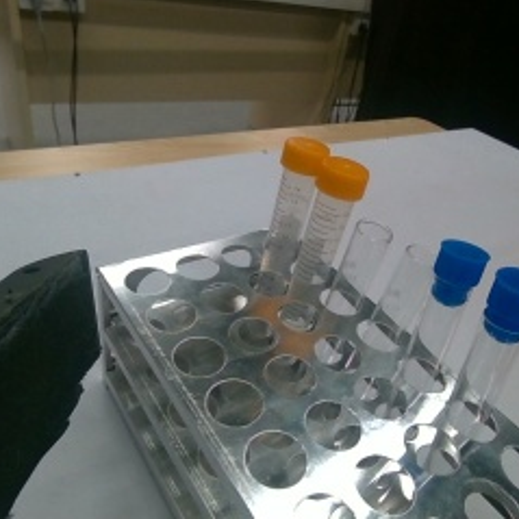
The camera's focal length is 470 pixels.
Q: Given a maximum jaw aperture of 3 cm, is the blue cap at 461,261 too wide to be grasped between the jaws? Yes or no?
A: no
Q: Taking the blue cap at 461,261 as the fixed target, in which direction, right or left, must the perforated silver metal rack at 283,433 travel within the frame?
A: right
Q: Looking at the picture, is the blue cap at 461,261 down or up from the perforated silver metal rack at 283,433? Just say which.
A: up
